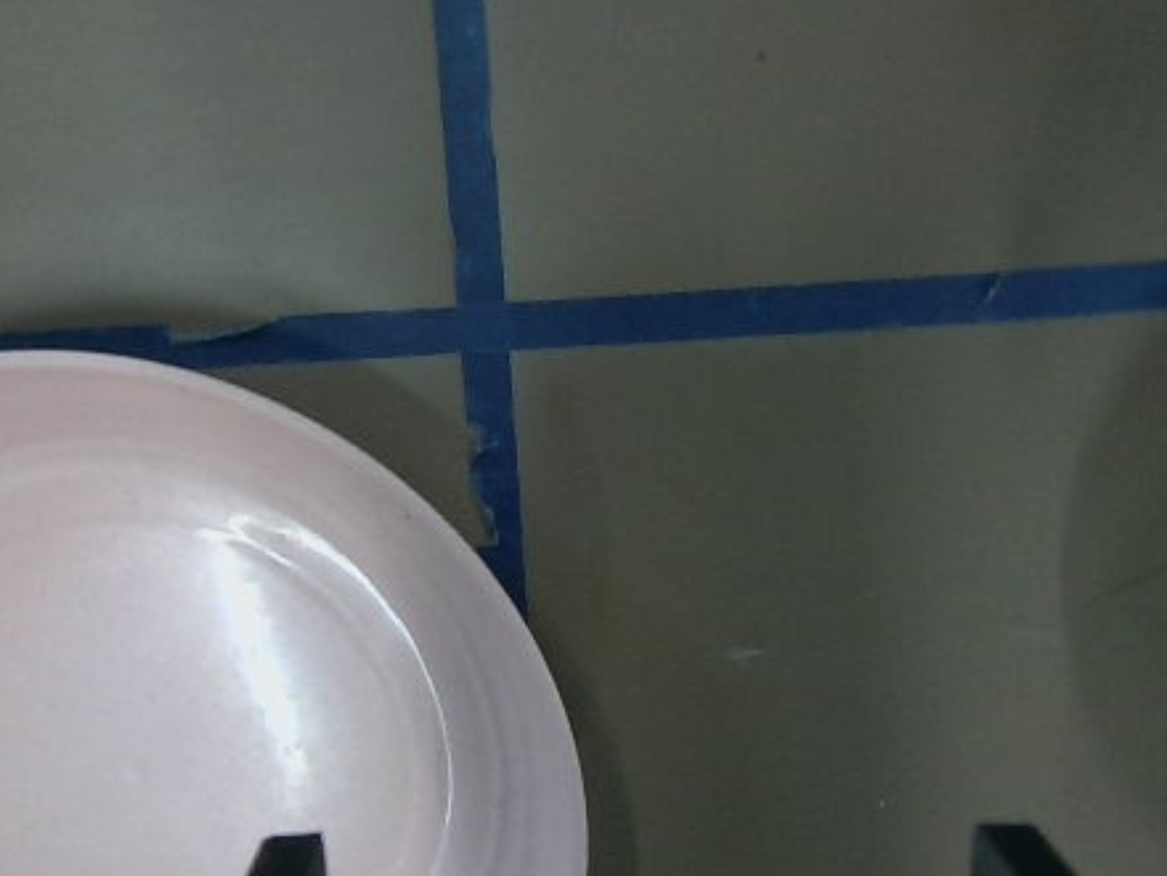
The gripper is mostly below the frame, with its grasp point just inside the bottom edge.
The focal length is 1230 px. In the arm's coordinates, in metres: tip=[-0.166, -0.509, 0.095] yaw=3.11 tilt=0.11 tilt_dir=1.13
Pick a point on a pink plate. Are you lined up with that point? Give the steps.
Pink plate: at (59, 627)
Spot straight below the gripper: (630, 598)
Error right in the image ≈ -0.124 m
Error up in the image ≈ -0.005 m
Image right, in the arm's axes = (cos(yaw), sin(yaw)) = (cos(3.11), sin(3.11)) = (-1.000, 0.032)
Image up, in the arm's axes = (-sin(yaw), cos(yaw)) = (-0.032, -1.000)
Move = error right × image right + error up × image up = -0.124 × (-1.000, 0.032) + (-0.005) × (-0.032, -1.000) = (0.124, 0.001) m
Target = tip + move = (-0.166, -0.509) + (0.124, 0.001) = (-0.042, -0.508) m
Length of the move = √(0.124² + 0.001²) = 0.124 m
Lined up (within 0.02 m)? 0.124 ≥ 0.02, so no
